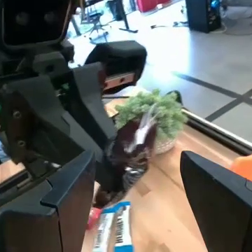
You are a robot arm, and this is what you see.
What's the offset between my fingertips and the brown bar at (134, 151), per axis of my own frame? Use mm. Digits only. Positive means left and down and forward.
[+5, -3, +6]
